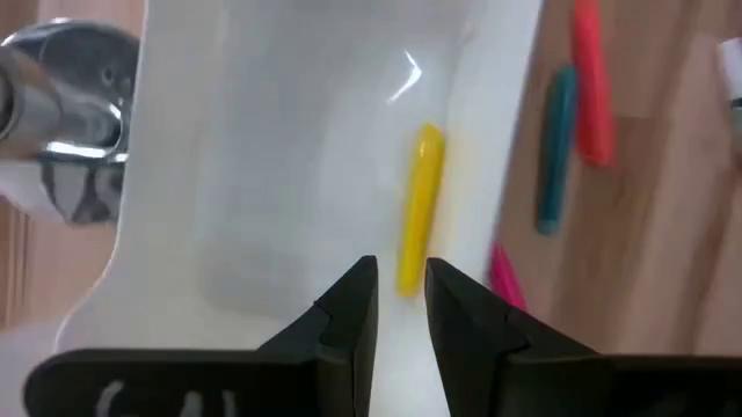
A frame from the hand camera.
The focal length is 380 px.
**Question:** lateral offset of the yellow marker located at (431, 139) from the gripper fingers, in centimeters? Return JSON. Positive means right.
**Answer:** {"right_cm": 1.9}

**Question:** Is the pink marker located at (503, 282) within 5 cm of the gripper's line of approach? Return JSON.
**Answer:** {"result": false}

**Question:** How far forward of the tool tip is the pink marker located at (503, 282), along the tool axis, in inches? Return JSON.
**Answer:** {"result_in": 3.1}

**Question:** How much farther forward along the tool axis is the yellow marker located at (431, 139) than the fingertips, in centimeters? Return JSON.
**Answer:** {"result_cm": 9.9}

